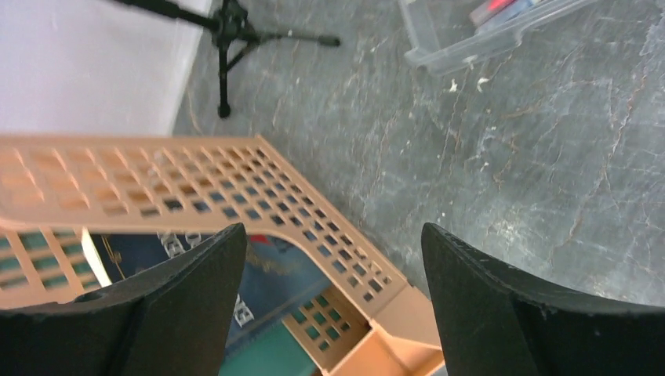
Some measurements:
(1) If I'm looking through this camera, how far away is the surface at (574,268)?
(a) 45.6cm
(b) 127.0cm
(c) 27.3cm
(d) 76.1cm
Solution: c
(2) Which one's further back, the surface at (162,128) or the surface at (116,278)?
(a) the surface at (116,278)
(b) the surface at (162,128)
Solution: b
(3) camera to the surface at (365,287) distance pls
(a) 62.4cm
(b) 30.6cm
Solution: b
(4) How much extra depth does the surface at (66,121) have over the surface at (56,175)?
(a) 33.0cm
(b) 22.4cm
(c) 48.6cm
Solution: b
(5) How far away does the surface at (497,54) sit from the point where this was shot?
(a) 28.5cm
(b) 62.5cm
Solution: a
